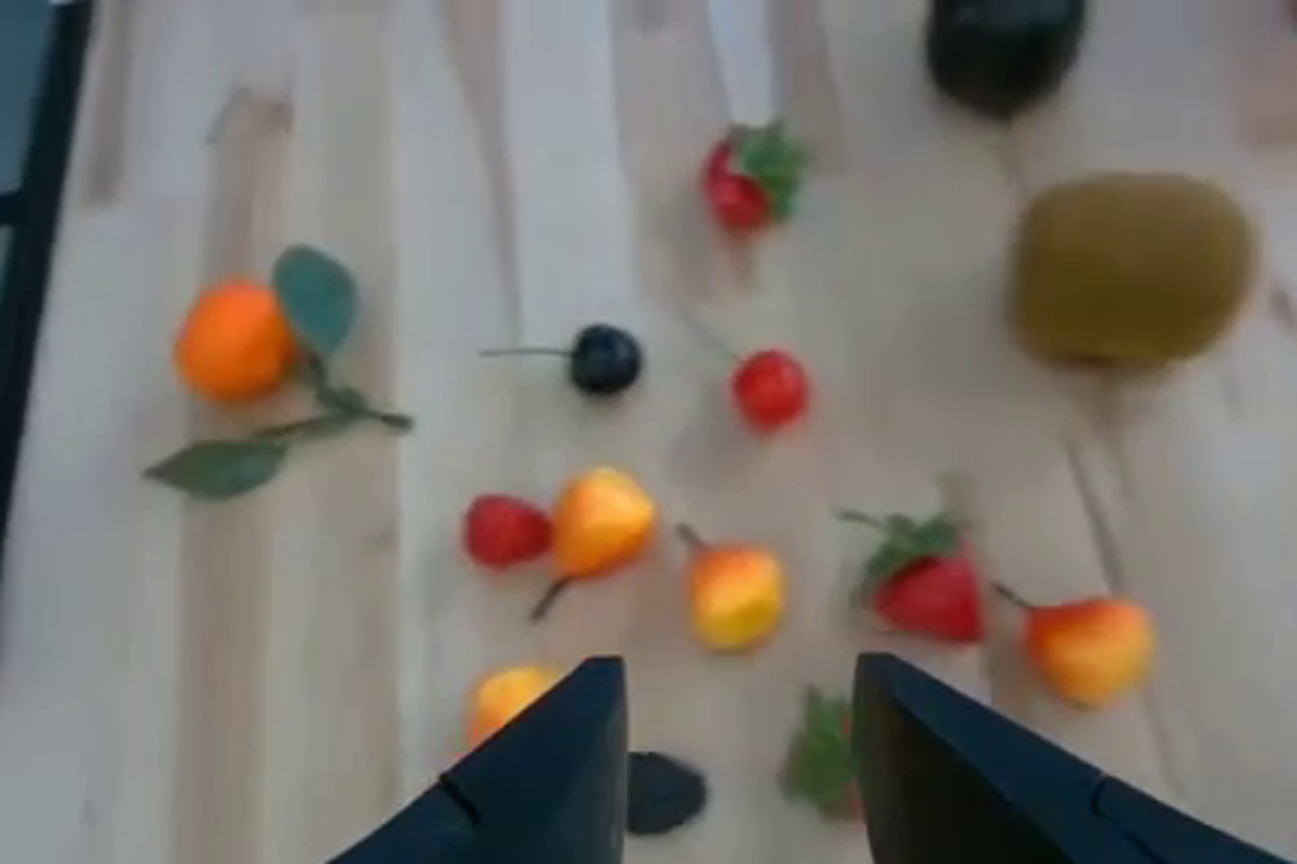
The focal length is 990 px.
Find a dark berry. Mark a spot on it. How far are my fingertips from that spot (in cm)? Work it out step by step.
Where the fingertips would meet: pixel (762, 706), depth ≈ 10.9 cm
Dark berry: pixel (665, 792), depth ≈ 27.3 cm
Ahead = object depth - fingertip depth = 27.3 - 10.9 = 16.4 cm
Right of the fingertips ≈ -1.1 cm
Down from the fingertips ≈ 5.2 cm
Total distance = √(ahead² + right² + down²) = √(16.4² + (-1.1)² + 5.2²) = 17.2 cm
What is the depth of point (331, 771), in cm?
29.9
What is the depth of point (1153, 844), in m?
0.065
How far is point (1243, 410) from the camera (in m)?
0.317
